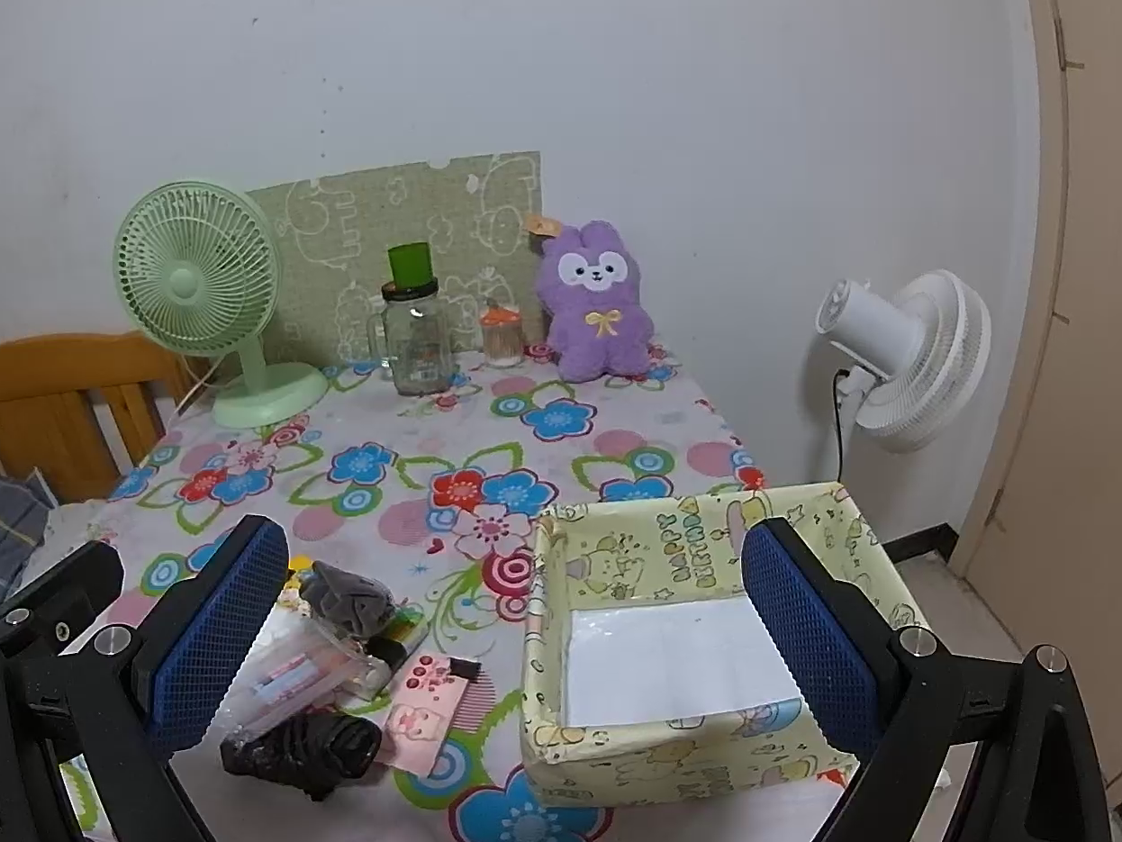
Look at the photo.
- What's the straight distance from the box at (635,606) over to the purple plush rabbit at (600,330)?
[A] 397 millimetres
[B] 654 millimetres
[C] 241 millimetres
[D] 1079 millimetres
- [A] 397 millimetres
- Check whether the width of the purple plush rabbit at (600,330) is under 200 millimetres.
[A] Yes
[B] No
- [A] Yes
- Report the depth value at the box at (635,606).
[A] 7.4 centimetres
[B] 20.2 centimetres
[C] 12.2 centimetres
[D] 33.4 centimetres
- [D] 33.4 centimetres
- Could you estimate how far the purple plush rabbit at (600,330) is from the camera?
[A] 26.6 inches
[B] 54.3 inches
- [A] 26.6 inches
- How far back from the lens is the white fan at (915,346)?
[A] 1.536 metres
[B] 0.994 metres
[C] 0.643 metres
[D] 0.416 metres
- [C] 0.643 metres
